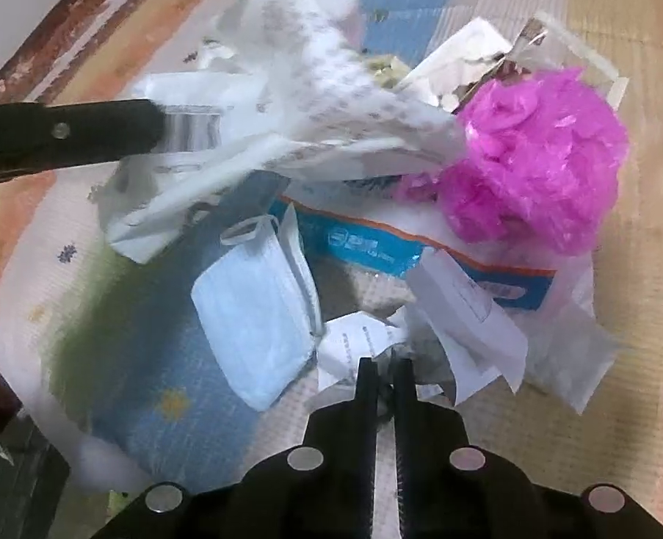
Q: Depth check: is point (29, 411) in front of point (551, 504) from the camera's point of view? Return a boolean.
A: False
Q: Which one is farther, camera-wise: point (12, 126) or point (308, 371)?
A: Point (308, 371).
Q: distance between point (12, 126) and point (103, 237)? No need to be exact.
A: Approximately 26 cm.
Q: Which is at a greater distance from the camera, point (236, 292) or point (49, 310)?
A: Point (49, 310).
Q: Looking at this photo, what's the depth of point (103, 237)? No need to be exact.
A: Approximately 34 cm.
